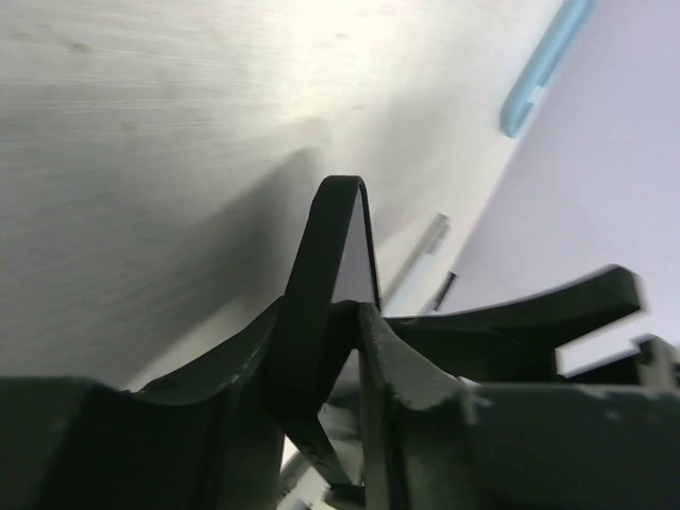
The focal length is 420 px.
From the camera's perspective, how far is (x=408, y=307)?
1.788 feet

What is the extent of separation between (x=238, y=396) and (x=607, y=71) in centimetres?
67.8

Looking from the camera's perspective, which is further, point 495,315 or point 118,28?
point 495,315

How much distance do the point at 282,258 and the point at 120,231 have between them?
0.08 metres

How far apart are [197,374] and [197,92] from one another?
0.06m

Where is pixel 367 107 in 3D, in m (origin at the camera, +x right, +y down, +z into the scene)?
(0.011, -0.057, 0.158)

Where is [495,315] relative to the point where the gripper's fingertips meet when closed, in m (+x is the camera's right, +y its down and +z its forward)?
(0.080, 0.009, 0.049)

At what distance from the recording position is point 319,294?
0.371ft

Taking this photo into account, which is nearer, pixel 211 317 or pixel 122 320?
pixel 122 320

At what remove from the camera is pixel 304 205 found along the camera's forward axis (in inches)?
6.23

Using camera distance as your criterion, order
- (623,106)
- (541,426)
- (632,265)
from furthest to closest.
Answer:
(632,265)
(623,106)
(541,426)

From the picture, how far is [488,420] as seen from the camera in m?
0.03

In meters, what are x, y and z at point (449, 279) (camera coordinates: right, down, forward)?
(0.213, 0.038, 0.793)

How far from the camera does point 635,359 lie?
0.15 meters

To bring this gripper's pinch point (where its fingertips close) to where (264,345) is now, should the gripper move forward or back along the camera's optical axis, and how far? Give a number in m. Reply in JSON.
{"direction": "back", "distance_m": 0.050}

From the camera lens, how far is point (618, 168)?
1.933 ft

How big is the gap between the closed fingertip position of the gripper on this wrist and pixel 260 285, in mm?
29

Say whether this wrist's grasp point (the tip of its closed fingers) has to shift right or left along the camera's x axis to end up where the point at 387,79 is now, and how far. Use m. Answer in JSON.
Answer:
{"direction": "right", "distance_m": 0.024}

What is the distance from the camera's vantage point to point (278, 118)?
11.8 cm

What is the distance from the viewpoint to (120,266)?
0.318 feet

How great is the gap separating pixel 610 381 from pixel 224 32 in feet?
0.58

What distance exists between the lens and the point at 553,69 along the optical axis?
1.412ft

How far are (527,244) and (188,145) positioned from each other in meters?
0.70

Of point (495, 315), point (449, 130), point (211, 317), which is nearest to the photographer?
point (211, 317)

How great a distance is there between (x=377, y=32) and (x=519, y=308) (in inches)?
5.34

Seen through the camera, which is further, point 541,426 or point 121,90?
point 121,90

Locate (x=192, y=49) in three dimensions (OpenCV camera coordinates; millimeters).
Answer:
(-29, -42, 83)
